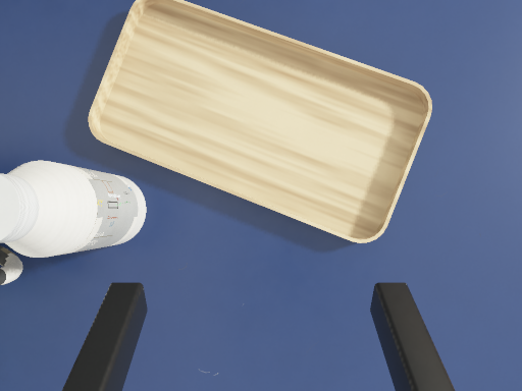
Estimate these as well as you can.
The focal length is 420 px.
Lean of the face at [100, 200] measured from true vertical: 0 deg
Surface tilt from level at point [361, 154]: 0 deg
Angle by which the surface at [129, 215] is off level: 90 deg
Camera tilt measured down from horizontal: 84 deg
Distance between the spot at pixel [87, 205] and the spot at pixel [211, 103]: 12 cm
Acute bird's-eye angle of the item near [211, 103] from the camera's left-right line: 22 deg
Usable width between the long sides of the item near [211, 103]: 10 cm
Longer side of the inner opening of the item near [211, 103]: 20 cm
